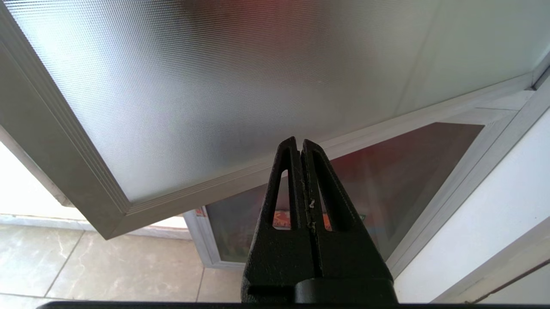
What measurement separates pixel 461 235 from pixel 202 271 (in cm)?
97.5

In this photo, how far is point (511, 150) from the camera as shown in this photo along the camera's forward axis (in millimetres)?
499

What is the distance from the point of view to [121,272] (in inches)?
45.82

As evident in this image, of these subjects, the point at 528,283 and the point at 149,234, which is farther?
the point at 149,234

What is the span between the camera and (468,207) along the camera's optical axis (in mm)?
612

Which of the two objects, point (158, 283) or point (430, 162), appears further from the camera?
point (158, 283)

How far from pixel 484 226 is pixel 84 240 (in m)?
1.489

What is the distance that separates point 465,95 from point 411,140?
13.2cm

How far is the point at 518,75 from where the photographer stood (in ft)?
1.317

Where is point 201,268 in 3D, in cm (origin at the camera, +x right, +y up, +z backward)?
(-31.9, -49.4, -119.3)

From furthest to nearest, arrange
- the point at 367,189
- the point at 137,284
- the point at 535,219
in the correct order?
the point at 137,284
the point at 367,189
the point at 535,219

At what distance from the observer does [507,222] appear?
0.494 metres

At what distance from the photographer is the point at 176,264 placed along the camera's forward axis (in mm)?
1201

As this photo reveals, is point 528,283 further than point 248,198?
No

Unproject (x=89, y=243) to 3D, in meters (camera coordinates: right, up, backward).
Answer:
(-0.839, -0.406, -1.246)

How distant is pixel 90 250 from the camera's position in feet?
4.019

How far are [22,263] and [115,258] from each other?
1.257 ft

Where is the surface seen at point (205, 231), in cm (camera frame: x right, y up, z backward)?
(-21.0, -23.4, -83.6)

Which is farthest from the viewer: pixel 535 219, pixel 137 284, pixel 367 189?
pixel 137 284

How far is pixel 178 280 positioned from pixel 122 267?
0.254m

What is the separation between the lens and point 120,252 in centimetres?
122.6

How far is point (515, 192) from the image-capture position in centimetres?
48.4

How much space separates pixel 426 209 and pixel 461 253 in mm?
117
